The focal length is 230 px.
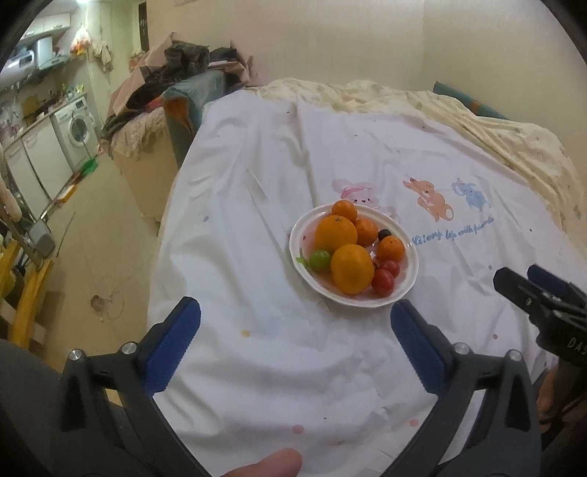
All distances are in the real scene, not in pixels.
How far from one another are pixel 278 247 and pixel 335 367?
0.182m

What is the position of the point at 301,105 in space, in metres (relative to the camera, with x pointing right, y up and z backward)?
(0.022, 0.424, -0.653)

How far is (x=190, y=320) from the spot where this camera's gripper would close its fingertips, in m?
0.062

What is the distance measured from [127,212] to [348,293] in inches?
53.18

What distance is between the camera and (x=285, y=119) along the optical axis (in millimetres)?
644

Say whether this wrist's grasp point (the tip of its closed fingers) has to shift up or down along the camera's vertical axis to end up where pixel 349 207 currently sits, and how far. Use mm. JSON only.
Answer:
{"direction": "up", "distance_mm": 80}

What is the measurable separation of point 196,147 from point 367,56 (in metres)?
1.572

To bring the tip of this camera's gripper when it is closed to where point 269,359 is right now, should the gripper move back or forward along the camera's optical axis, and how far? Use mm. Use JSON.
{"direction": "forward", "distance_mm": 85}

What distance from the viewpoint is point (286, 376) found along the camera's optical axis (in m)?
0.204

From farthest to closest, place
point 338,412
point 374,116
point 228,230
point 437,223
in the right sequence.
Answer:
1. point 374,116
2. point 437,223
3. point 228,230
4. point 338,412

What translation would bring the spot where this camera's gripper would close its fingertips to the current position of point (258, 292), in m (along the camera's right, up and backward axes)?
(-0.045, -0.035, -0.141)

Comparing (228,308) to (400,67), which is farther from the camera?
(400,67)

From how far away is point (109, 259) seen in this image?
2.845ft

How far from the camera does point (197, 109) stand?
1.398 ft

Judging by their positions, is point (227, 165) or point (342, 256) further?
point (227, 165)

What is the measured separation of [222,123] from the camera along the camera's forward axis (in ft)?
1.633

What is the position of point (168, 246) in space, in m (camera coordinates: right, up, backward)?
(-0.197, -0.016, -0.316)

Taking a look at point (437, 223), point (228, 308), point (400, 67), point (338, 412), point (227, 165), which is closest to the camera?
point (338, 412)

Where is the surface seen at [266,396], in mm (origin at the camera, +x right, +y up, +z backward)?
(-28, -159, -183)

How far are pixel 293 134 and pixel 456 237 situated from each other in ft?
1.506

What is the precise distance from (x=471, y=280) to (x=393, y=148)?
1.384ft

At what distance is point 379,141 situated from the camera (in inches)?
23.19

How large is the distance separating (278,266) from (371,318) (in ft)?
0.467

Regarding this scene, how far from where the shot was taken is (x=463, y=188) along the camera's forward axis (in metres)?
0.462

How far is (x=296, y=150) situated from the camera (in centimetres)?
50.2

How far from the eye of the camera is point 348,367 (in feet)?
0.720

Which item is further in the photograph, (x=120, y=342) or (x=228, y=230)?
(x=120, y=342)
